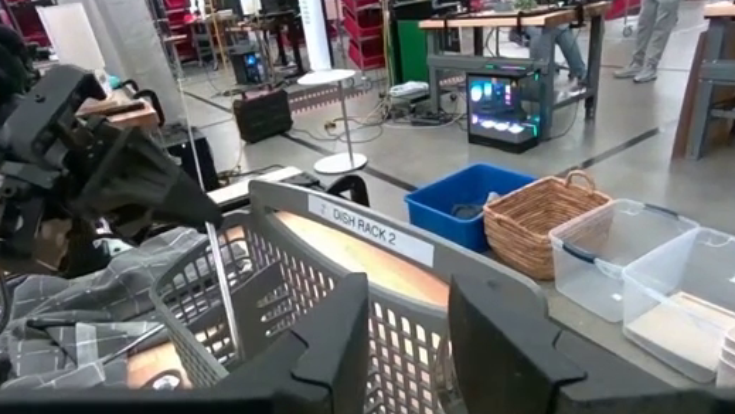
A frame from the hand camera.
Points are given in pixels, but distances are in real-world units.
The spot at pixel <694, 146> lies at a distance from the spot at pixel <487, 149> of about 1.21 m.
Compared with the spot at pixel <456, 309>, the spot at pixel <428, 101> is farther from the lens by 4.04 m.
Between the spot at pixel <487, 149> and the spot at pixel <646, 58>, the more distant from the lens is the spot at pixel <646, 58>.
Along the camera's viewing axis, the spot at pixel <595, 61> is 3.33 m out.
The spot at pixel <694, 146> is at a depth of 2.64 m.
The distance between the lens and the spot at pixel <551, 71> is 3.07 m.
